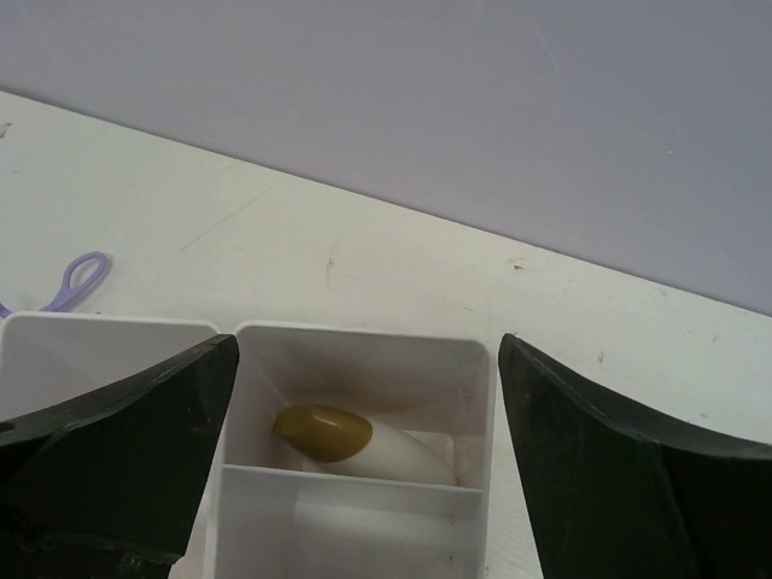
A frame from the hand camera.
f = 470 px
Q: What forward distance along the tool axis separates the fingertips from the box at [362, 338]? Answer in a sentence.
A: Counting only the direction the gripper points, the box at [362, 338] is ahead of the jaw tips by 1.3 cm.
Q: pointing line of jaws within 3 cm of the box at [362, 338]
Answer yes or no.
A: Yes
Q: From the camera, how far is the olive cap at [344, 434]? Answer in a sentence.
A: The olive cap at [344, 434] has a depth from the camera of 19.8 cm.
Q: Looking at the image, is the olive cap at [344, 434] situated on the gripper's left or right? Answer in a sentence.
A: From the hand's current position, the olive cap at [344, 434] is to the left.
